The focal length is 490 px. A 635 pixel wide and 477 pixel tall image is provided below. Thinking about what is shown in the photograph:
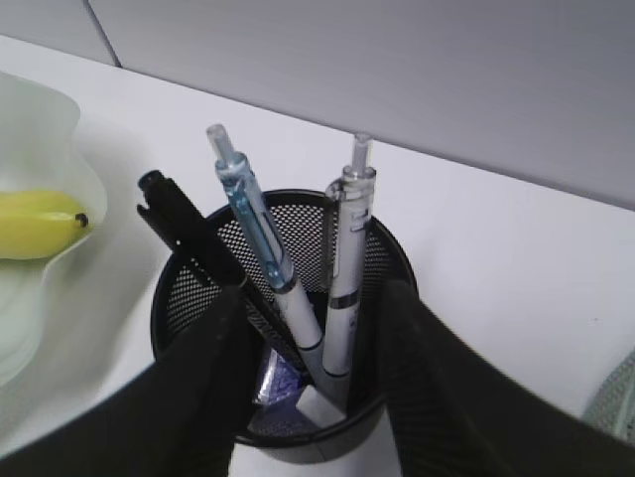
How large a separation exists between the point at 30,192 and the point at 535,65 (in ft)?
0.791

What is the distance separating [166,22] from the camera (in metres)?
0.301

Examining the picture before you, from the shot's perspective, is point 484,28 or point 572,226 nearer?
point 484,28

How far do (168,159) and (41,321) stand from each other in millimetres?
127

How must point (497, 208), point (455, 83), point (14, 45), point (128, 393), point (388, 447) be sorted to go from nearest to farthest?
1. point (128, 393)
2. point (388, 447)
3. point (455, 83)
4. point (497, 208)
5. point (14, 45)

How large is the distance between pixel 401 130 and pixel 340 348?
16.2 centimetres

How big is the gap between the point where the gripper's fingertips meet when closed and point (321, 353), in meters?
0.068

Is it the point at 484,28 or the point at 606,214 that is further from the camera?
the point at 606,214

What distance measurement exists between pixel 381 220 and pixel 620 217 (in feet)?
0.424

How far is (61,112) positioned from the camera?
0.267m

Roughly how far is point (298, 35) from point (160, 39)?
0.346 ft

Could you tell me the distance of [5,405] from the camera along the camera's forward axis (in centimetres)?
22.7

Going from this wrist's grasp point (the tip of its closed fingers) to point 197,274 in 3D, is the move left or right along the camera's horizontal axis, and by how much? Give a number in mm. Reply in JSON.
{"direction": "left", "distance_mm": 39}

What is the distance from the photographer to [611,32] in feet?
0.650

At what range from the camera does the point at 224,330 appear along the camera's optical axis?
94mm

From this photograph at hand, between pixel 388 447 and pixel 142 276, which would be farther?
pixel 142 276

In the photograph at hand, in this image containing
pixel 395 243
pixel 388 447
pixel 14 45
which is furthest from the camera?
pixel 14 45

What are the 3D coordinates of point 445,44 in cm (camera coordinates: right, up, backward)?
(6.1, 8.4, -23.4)

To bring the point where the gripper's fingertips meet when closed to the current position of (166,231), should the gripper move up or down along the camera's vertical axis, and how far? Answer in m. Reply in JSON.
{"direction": "up", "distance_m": 0.022}

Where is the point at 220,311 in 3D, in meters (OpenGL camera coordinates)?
(-0.021, -0.019, -0.102)

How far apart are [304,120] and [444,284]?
0.144 meters

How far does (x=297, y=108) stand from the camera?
0.318 m

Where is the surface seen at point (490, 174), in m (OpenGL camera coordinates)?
(0.101, 0.027, -0.290)

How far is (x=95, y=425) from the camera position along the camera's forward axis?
65mm

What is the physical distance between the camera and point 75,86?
35.0cm

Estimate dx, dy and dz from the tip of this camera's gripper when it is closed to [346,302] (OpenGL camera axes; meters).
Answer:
(0.010, -0.003, -0.044)

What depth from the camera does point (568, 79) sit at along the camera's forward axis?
0.734ft
